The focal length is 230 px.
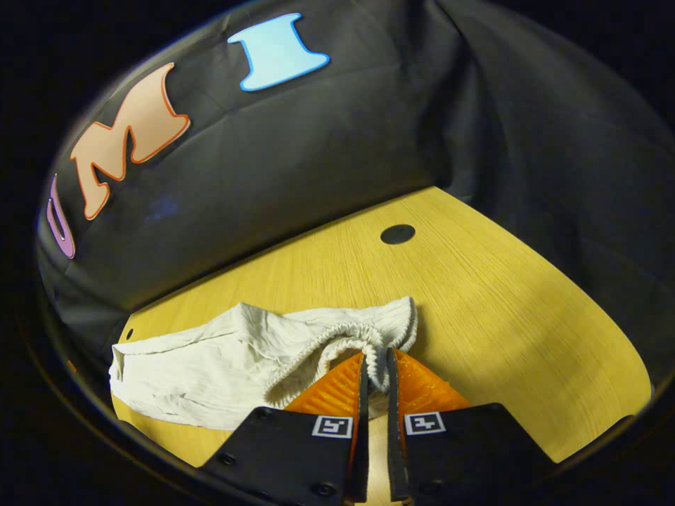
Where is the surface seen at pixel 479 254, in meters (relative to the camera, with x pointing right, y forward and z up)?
(0.168, 0.232, -0.001)

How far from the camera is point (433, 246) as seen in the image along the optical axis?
279mm

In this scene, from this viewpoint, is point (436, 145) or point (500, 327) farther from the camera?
point (436, 145)

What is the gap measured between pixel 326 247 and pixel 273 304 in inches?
5.57

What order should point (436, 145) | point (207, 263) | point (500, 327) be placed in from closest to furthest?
point (500, 327) < point (436, 145) < point (207, 263)

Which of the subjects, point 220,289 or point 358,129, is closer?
point 358,129

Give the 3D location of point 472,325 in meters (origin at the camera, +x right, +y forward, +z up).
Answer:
(0.117, 0.166, -0.073)

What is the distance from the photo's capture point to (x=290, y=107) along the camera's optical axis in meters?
0.30

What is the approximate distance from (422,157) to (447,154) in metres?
0.06

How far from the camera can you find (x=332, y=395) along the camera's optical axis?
0.280 feet

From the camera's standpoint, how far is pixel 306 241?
43.1 cm

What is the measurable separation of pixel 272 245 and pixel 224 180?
0.610 feet

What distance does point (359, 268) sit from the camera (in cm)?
30.1

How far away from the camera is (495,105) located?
0.30 metres

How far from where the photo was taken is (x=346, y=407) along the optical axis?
0.07m

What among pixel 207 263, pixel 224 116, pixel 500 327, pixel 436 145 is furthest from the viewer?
pixel 207 263

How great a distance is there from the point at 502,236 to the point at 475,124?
312mm

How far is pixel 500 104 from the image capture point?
0.29 m

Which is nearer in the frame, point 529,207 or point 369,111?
point 369,111

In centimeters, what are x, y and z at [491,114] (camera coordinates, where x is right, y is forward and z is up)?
(31.8, 32.1, 35.9)

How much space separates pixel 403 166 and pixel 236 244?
373 mm

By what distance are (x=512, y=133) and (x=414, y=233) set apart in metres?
0.37

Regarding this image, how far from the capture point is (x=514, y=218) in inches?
17.36
